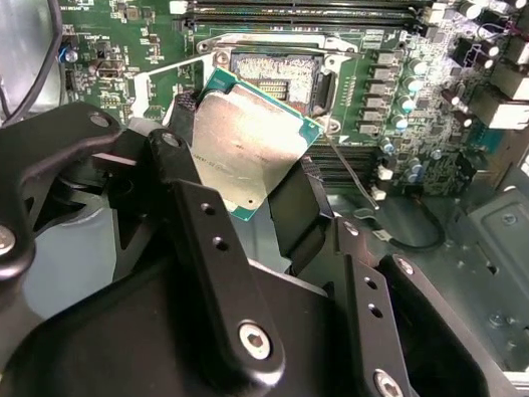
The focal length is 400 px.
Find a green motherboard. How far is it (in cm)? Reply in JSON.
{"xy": [349, 23], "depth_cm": 24.4}
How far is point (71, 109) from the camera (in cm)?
10.9
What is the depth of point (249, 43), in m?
0.252
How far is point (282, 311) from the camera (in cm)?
8.3
